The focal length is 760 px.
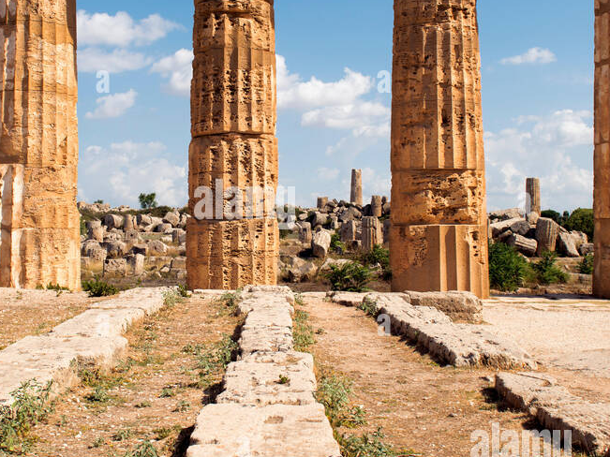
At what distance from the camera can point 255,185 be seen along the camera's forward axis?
43.3 feet

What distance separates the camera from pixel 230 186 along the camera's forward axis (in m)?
13.1

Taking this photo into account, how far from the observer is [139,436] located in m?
4.32

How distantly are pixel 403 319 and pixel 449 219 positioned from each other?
5.15 metres

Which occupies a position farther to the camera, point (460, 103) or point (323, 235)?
point (323, 235)

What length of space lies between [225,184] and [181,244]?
18026mm

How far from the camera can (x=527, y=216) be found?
3121 centimetres

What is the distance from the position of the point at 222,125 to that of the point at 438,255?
4.39m

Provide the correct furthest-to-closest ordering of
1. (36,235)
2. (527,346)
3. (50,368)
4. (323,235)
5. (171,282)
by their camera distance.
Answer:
(323,235) > (171,282) > (36,235) > (527,346) > (50,368)

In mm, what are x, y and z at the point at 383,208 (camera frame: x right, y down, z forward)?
(3549, -899, 35061)

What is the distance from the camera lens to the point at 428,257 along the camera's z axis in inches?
529

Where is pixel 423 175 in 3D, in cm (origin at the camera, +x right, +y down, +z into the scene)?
(207, -93, 1365)

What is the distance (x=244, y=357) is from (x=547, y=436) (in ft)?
7.80

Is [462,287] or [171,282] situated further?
[171,282]

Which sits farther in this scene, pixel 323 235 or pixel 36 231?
pixel 323 235

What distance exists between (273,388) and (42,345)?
7.95ft

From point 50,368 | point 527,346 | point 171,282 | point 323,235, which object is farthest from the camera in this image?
point 323,235

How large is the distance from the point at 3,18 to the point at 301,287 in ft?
29.1

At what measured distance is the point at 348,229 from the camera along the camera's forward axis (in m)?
29.8

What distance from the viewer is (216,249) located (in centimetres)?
1302

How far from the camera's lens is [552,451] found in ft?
13.9

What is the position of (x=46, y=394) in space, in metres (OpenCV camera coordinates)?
(-1.64, 1.05, 4.66)

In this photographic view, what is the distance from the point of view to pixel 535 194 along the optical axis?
38.7 m
